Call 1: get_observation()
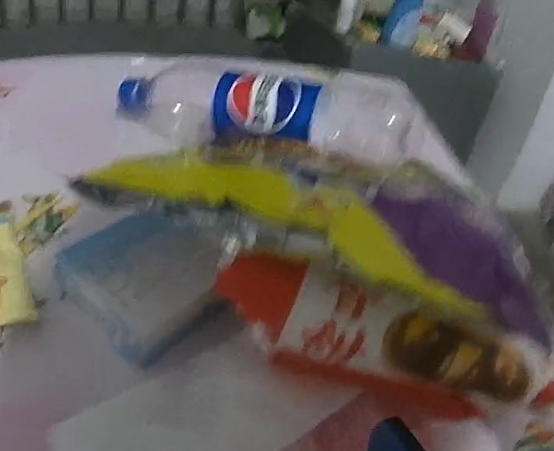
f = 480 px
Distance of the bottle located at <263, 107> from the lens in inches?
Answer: about 14.2 in
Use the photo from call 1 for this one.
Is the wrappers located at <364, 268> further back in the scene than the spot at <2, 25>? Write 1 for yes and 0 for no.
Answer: 0
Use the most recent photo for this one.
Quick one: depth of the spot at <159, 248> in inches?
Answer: about 10.2 in
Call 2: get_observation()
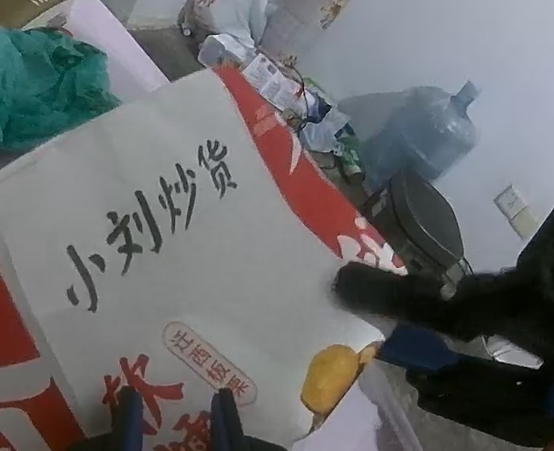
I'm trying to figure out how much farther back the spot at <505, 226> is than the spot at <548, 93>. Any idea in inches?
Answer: about 8.8 in
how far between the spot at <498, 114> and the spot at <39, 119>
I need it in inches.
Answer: about 61.2 in
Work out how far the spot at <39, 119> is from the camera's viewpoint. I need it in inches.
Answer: about 5.8 in
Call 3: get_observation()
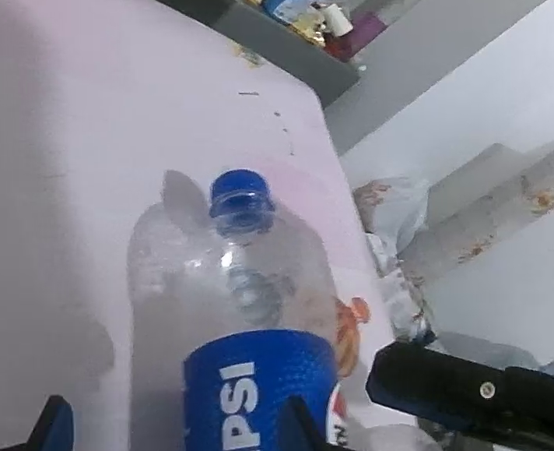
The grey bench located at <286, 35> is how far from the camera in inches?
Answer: about 41.9 in
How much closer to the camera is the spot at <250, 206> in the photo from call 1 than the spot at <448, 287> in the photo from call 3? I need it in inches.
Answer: 63.2 in
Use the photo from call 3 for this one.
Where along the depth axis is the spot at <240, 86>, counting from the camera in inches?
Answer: about 16.0 in
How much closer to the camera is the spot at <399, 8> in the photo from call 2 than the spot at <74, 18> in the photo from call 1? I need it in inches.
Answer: 24.9 in
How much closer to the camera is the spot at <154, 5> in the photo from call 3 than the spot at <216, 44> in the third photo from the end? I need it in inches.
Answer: 67.5 in
